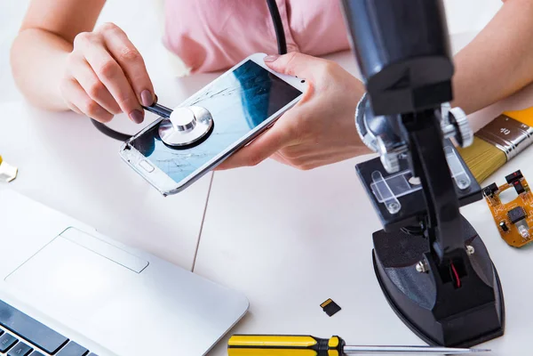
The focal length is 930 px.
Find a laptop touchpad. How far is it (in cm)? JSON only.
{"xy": [76, 271], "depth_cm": 67.7}
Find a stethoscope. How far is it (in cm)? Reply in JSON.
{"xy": [182, 124], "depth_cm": 67.7}
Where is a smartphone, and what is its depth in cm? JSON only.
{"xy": [230, 128], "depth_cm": 67.7}
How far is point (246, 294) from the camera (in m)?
0.642
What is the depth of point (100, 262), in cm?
67.9
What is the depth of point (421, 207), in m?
0.537
